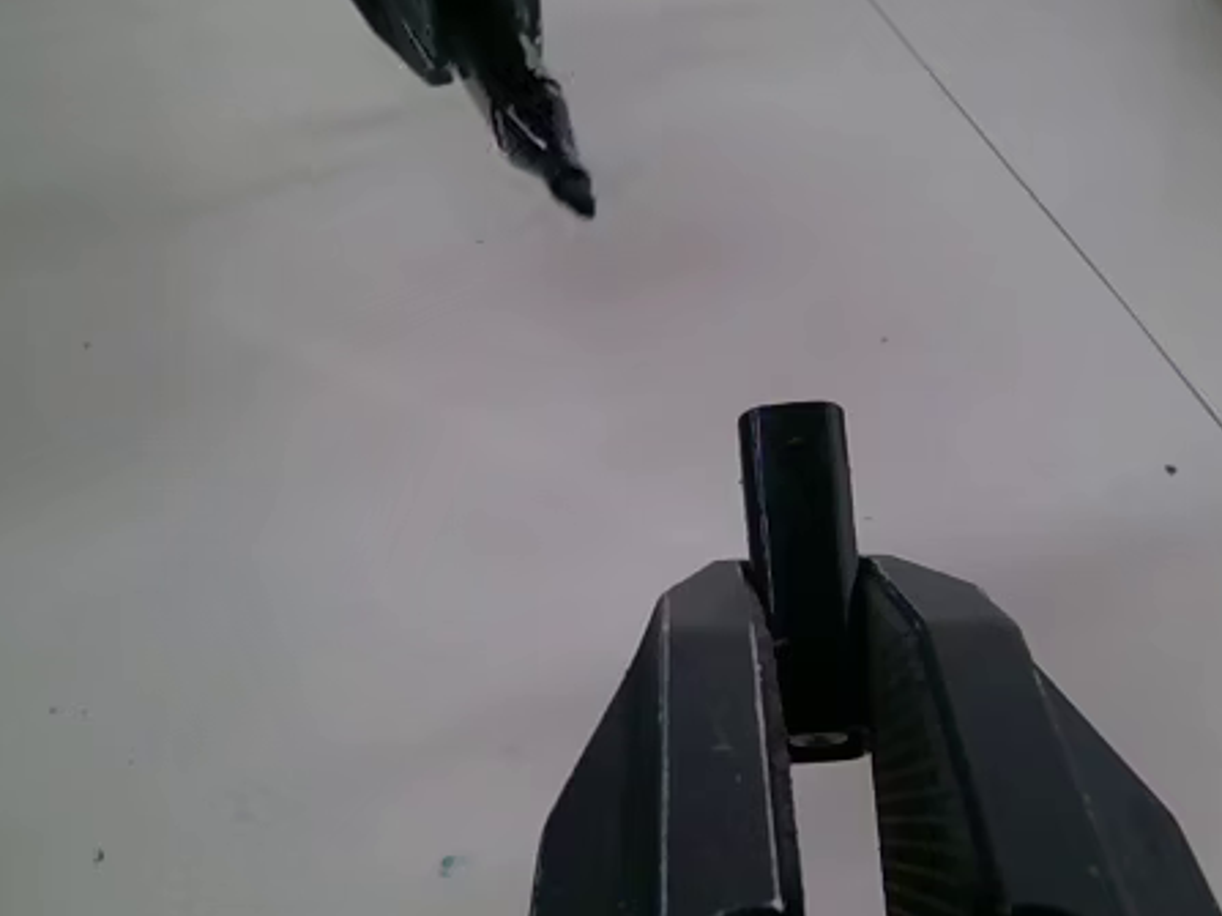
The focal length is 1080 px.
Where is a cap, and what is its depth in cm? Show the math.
Location: (802, 509)
Edge pixels: (789, 402), (823, 759)
Apparent span = √((823 - 789)² + (759 - 402)²) = 359 px
Actual span ≈ 3.4 cm
Distance from the camera = focal length · actual span / apparent span = 1080 · 3.4 / 359 = 10.2 cm
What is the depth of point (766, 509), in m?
0.10
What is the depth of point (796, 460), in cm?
10.3
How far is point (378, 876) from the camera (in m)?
0.18
